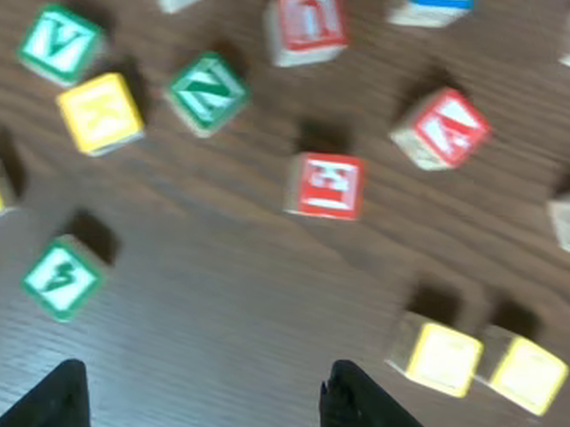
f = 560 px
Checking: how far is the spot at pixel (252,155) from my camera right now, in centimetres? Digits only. 30.1
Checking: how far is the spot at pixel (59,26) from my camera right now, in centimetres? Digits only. 25.1
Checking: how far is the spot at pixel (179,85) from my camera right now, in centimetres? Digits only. 26.2
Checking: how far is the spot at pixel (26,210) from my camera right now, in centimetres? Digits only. 27.8
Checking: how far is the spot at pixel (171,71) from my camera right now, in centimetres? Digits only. 29.1
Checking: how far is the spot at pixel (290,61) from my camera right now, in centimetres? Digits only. 29.4
